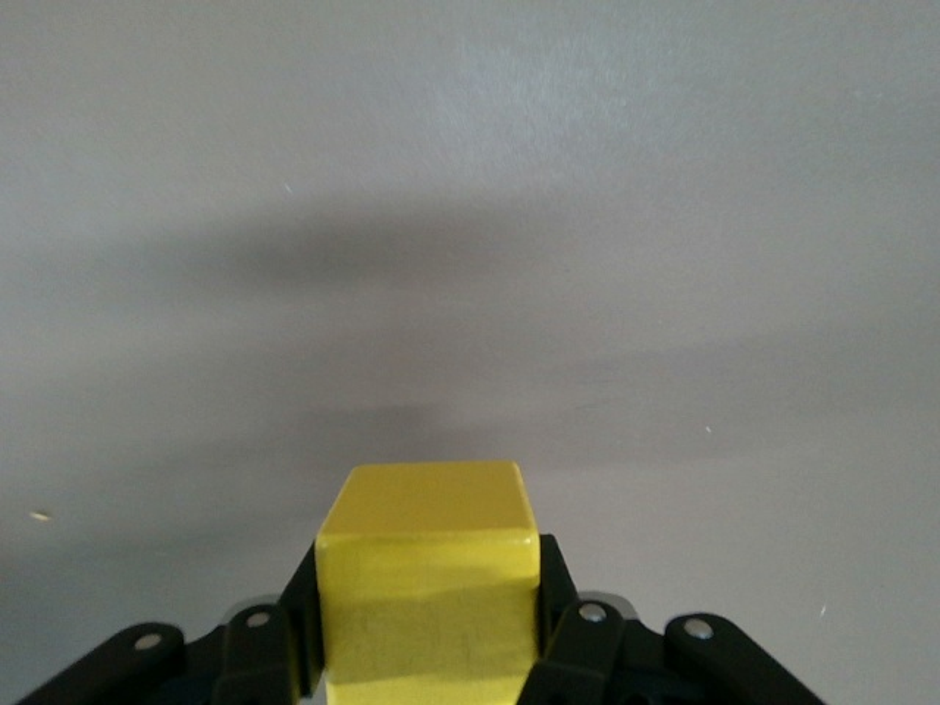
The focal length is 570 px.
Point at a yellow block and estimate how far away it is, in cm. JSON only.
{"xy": [426, 544], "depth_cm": 12.1}
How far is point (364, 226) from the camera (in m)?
0.228
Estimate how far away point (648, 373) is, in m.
0.249
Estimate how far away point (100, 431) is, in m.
0.252
